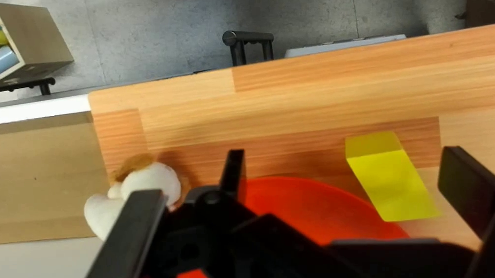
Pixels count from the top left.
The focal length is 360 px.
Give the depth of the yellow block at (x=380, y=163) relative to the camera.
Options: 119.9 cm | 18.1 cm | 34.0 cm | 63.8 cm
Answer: 18.1 cm
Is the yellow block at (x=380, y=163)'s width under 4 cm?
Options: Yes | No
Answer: Yes
